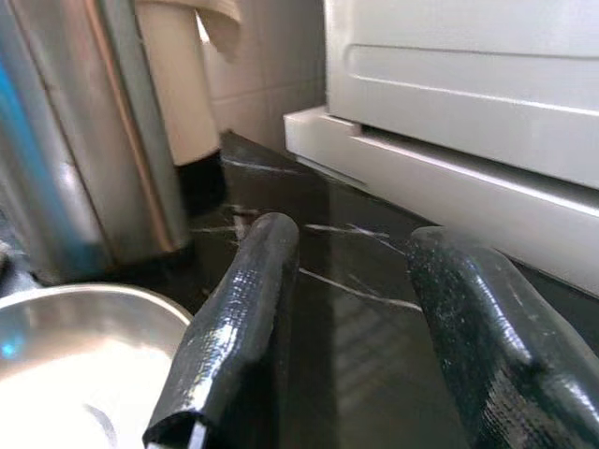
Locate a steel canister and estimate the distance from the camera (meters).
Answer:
(85,139), 0.227 meters

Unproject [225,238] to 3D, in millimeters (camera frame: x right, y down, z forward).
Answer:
(-59, 13, 288)

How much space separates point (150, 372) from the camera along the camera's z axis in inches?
7.11

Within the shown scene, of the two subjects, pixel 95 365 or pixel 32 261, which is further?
pixel 32 261

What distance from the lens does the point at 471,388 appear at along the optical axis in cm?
6.5

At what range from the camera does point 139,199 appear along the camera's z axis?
25.8 centimetres

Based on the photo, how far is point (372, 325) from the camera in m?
0.211

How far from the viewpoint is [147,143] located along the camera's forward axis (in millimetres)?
249

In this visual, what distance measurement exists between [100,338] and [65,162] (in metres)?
0.109

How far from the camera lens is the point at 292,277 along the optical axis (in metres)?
0.076

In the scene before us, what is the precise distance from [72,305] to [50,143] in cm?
9.7

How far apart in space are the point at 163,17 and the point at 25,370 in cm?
26.9

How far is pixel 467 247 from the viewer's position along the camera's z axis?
7.7 cm

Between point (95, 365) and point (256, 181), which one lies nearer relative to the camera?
point (95, 365)

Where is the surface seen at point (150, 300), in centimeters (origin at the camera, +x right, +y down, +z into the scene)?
(-7.9, 4.1, 19.4)

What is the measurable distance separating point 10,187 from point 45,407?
136mm

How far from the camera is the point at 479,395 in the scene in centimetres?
6.2

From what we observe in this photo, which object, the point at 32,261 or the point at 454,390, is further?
the point at 32,261
